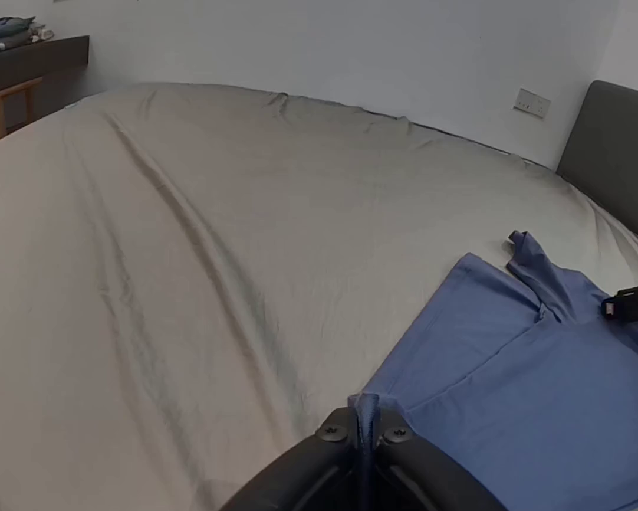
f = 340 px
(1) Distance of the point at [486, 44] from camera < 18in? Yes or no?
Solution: no
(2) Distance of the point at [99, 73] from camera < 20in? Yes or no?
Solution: no
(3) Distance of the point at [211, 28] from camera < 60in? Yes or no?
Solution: yes
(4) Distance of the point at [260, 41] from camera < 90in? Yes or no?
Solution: yes
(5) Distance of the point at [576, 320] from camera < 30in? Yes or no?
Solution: yes
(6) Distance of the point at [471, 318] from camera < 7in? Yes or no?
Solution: no
